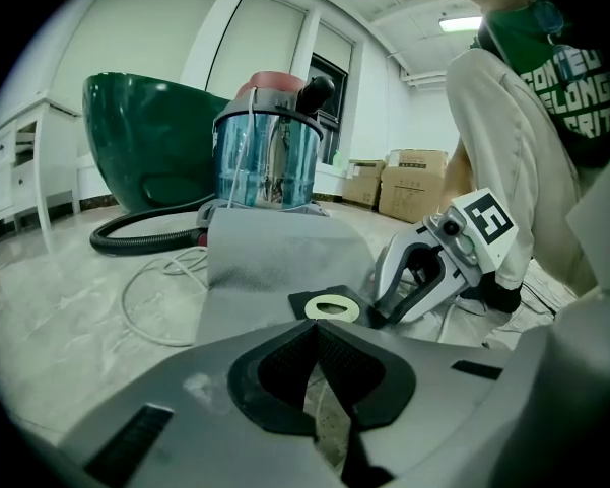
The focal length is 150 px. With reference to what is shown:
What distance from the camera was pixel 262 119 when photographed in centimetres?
27.8

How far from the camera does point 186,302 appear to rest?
6.88 inches

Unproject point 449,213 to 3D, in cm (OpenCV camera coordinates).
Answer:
(16.3, -3.5, 13.2)

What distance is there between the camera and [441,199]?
946 mm

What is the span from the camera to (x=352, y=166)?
164.5cm

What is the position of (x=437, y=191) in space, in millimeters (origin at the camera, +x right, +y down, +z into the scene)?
(1050, -427, 942)

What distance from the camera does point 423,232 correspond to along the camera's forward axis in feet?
0.514

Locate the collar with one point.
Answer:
(334, 306)

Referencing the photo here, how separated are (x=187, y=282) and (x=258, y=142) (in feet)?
1.022

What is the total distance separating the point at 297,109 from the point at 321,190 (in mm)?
1504

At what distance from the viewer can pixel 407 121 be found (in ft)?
6.746

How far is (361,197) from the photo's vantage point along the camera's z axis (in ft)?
5.274

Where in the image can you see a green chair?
(148,127)

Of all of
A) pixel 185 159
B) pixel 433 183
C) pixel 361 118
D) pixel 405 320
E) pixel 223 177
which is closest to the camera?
pixel 405 320

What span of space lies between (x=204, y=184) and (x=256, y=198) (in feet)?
1.671

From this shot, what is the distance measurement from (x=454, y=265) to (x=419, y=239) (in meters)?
0.052

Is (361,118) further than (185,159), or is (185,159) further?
(361,118)

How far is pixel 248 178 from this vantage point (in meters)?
0.326

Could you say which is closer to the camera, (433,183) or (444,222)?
(444,222)
